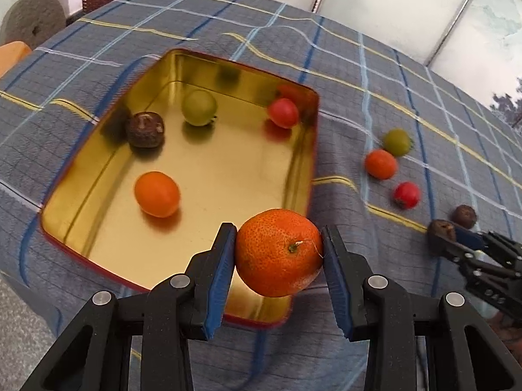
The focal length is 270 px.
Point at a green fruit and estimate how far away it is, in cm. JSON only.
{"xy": [200, 106], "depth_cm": 24.8}
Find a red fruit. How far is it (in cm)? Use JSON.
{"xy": [407, 195], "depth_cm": 26.4}
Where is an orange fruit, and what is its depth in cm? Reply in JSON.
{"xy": [279, 254], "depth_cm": 10.0}
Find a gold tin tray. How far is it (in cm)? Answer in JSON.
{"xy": [236, 167], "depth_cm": 25.5}
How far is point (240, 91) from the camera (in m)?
0.30
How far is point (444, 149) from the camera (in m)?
0.39
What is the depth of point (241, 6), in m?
0.51
